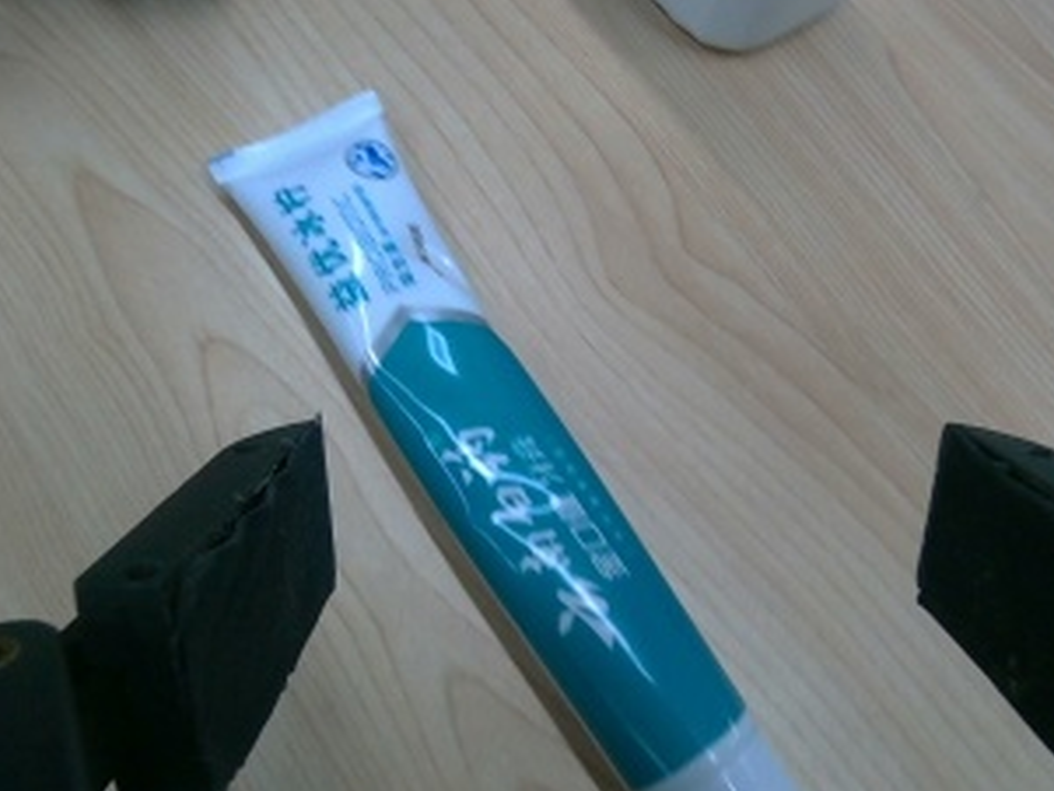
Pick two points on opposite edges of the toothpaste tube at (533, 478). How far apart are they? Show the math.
Physical span ≈ 3.2 cm
Opposite edges: (454, 527), (580, 451)
Span in pixels = √((580 − 454)² + (527 − 451)²) = 147 px
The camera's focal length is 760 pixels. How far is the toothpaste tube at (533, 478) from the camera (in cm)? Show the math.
Depth = focal length × physical span ÷ span in pixels = 760 × 3.2 ÷ 147 = 16.5 cm
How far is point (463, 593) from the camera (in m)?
0.172
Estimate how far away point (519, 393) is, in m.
0.170
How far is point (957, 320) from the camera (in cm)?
22.0
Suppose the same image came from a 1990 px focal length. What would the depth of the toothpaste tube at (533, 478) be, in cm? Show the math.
Depth = focal length × physical span ÷ span in pixels = 1990 × 3.2 ÷ 147 = 43.3 cm
